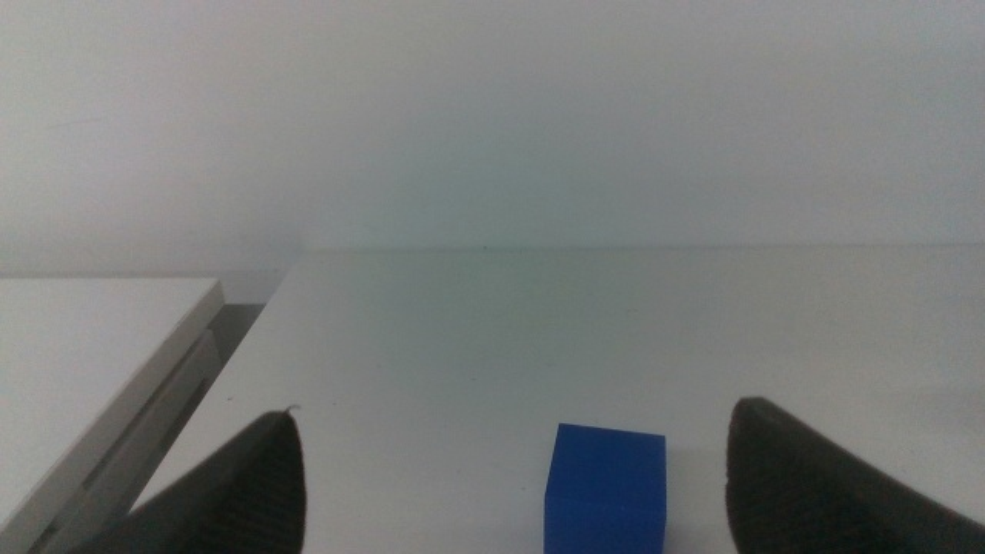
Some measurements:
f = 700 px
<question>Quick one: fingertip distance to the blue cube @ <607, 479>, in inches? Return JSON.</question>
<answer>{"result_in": 7.6}</answer>
